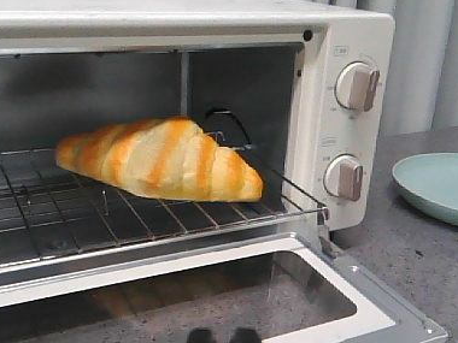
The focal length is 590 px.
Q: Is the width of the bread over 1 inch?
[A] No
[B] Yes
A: B
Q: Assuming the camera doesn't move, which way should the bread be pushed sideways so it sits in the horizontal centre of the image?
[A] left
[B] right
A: B
